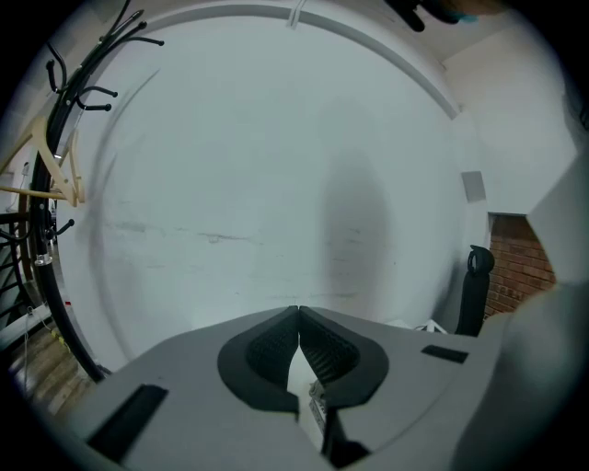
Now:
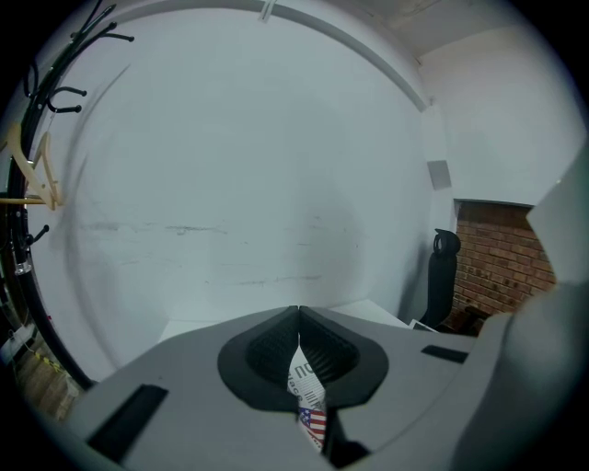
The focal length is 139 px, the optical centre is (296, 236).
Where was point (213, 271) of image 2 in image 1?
[243, 283]
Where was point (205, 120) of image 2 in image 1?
[241, 124]
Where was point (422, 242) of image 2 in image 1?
[456, 259]
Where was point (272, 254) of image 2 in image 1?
[307, 269]
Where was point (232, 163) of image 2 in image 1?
[269, 169]
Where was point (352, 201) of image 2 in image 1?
[391, 215]
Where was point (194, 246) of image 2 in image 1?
[225, 256]
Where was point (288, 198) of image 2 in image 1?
[327, 209]
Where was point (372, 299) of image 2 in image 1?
[402, 319]
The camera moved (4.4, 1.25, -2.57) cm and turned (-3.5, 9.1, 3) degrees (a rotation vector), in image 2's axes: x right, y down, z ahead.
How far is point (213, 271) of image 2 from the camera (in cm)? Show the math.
Match in image 1: (243, 283)
Lens distortion: too large to triangulate
Estimated depth ≈ 34.1 cm
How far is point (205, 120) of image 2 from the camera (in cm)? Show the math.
Match in image 1: (241, 124)
Lens distortion: too large to triangulate
Estimated depth ≈ 26.9 cm
